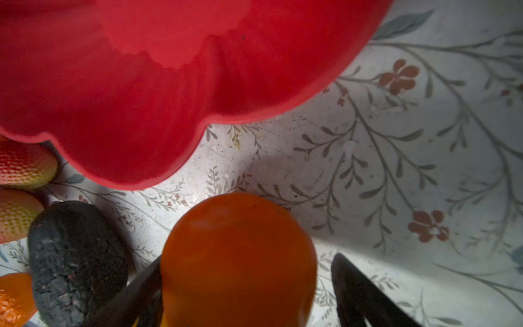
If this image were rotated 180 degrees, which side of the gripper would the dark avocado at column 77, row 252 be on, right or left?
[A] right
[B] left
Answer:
A
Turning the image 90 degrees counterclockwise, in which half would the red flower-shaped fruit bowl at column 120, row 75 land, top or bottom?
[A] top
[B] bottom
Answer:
B
